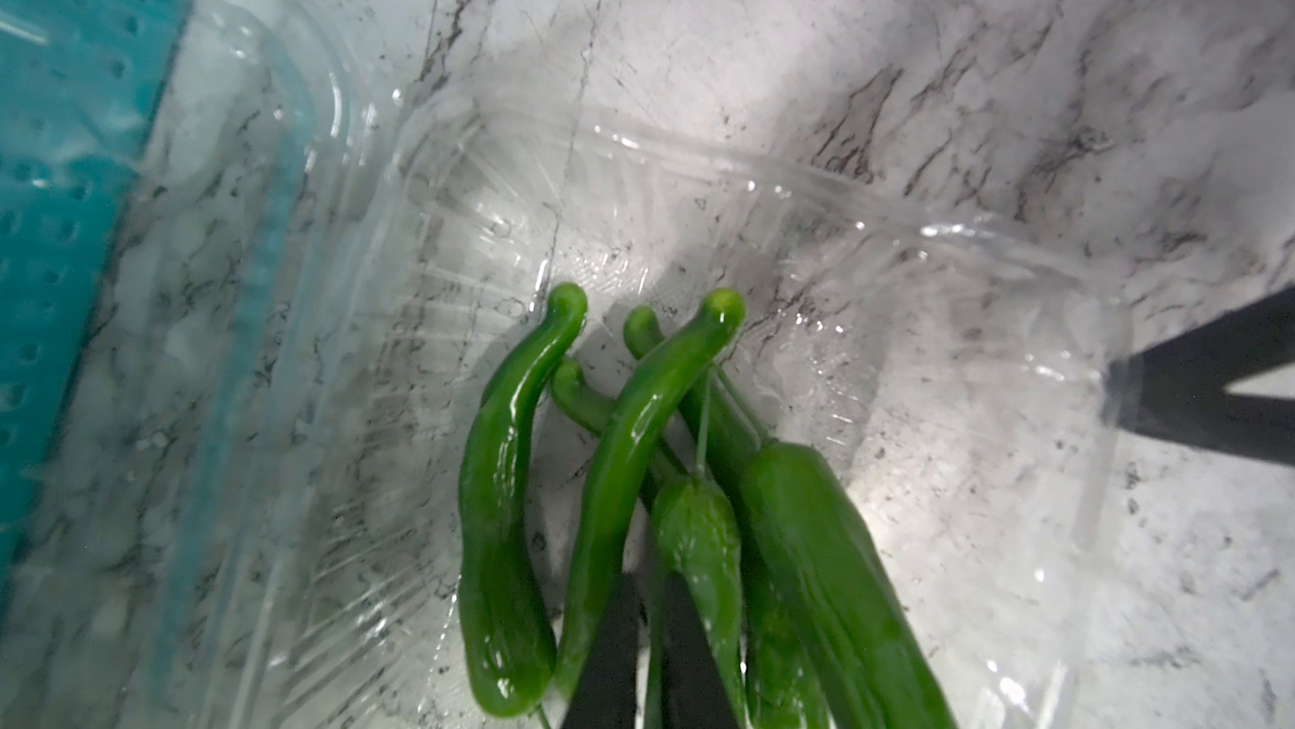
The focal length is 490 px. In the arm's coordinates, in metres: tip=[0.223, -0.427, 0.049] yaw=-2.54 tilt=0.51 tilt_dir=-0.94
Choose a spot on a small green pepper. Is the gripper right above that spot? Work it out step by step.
Small green pepper: at (808, 528)
Spot straight below the gripper: (635, 594)
Offset right in the picture: about 0.031 m
Offset up in the picture: about 0.015 m
Picture right, in the arm's axes = (cos(yaw), sin(yaw)) = (cos(-2.54), sin(-2.54)) = (-0.824, -0.566)
Picture up, in the arm's axes = (-sin(yaw), cos(yaw)) = (0.566, -0.824)
Move = offset right * picture right + offset up * picture up = 0.031 * (-0.824, -0.566) + 0.015 * (0.566, -0.824) = (-0.017, -0.030) m
Target = tip + move = (0.223, -0.427) + (-0.017, -0.030) = (0.206, -0.457) m
Distance to move = sqrt((-0.017)^2 + (-0.030)^2) = 0.034 m
Lined up (within 0.02 m)? 0.034 >= 0.02, so no
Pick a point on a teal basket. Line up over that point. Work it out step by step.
Teal basket: at (94, 46)
Spot straight below the gripper: (635, 594)
Offset right in the picture: about -0.145 m
Offset up in the picture: about 0.121 m
Picture right, in the arm's axes = (cos(yaw), sin(yaw)) = (cos(-2.54), sin(-2.54)) = (-0.824, -0.566)
Picture up, in the arm's axes = (-sin(yaw), cos(yaw)) = (0.566, -0.824)
Move = offset right * picture right + offset up * picture up = -0.145 * (-0.824, -0.566) + 0.121 * (0.566, -0.824) = (0.188, -0.018) m
Target = tip + move = (0.223, -0.427) + (0.188, -0.018) = (0.411, -0.445) m
Distance to move = sqrt(0.188^2 + (-0.018)^2) = 0.189 m
Lined up before the move (within 0.02 m)? 0.189 >= 0.02, so no
